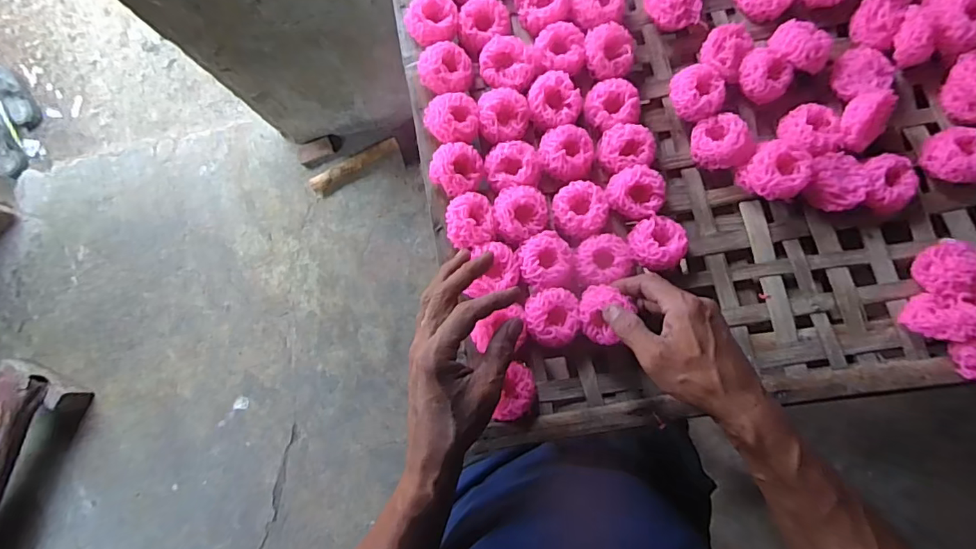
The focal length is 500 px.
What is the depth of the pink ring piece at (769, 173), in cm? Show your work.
Opposite edges: (735, 172), (813, 172)
Actual size ~ 7.2 cm
Apparent size = 813 - 735 = 78 px
Depth = focal length * actual size / apparent size = 500 * 7.2 / 78 = 46.2 cm
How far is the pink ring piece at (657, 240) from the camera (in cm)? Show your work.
Opposite edges: (627, 242), (688, 242)
Actual size ~ 5.8 cm
Apparent size = 688 - 627 = 61 px
Depth = focal length * actual size / apparent size = 500 * 5.8 / 61 = 47.5 cm
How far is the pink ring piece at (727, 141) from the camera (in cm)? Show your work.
Opposite edges: (690, 142), (756, 142)
Actual size ~ 6.5 cm
Apparent size = 756 - 690 = 66 px
Depth = focal length * actual size / apparent size = 500 * 6.5 / 66 = 49.2 cm
